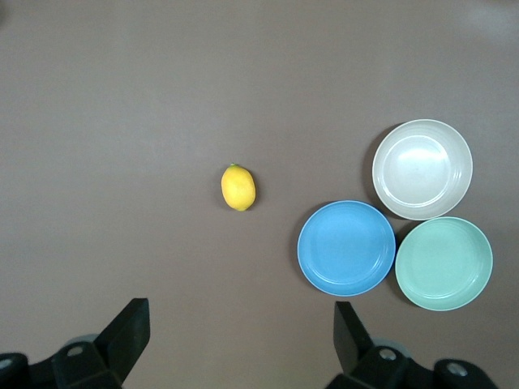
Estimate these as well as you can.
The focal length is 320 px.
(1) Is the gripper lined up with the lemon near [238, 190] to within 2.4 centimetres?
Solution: no
